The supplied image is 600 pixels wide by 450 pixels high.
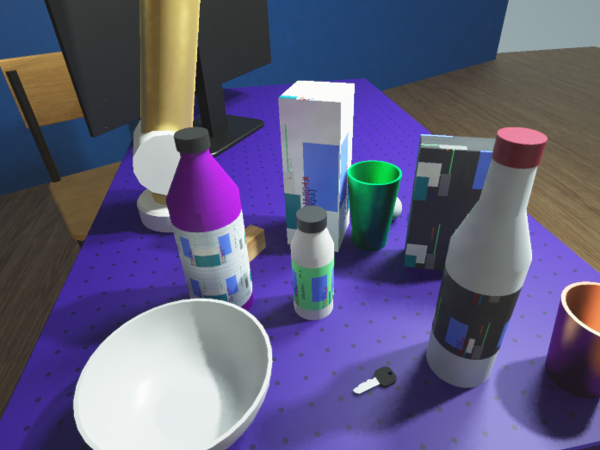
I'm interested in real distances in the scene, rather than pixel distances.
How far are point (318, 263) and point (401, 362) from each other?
0.412 feet

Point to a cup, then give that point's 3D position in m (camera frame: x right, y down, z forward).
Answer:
(592, 352), at (0.233, 0.102, 0.316)

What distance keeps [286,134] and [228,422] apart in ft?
0.99

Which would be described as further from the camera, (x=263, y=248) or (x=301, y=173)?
(x=263, y=248)

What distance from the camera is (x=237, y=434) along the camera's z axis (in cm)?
28.9

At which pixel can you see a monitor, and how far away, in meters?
[112,40], 0.630 meters

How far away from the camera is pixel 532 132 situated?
0.863 ft

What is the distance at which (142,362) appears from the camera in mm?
376

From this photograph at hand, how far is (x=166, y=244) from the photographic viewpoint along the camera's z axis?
56.5cm

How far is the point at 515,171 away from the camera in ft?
0.85

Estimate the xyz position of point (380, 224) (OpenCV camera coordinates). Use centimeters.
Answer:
(10.3, -0.1, 50.7)

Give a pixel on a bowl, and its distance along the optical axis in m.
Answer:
(174, 385), 0.376 m

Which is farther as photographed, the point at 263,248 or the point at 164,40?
the point at 263,248

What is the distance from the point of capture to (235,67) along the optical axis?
0.92 m

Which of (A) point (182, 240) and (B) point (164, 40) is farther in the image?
(B) point (164, 40)

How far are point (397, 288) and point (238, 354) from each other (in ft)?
0.66

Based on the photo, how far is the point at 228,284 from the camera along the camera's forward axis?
16.31 inches

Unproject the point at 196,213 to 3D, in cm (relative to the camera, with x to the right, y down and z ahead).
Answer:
(-9.2, -1.0, 36.1)

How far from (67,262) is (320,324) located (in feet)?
5.47

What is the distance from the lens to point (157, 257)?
54.2 cm
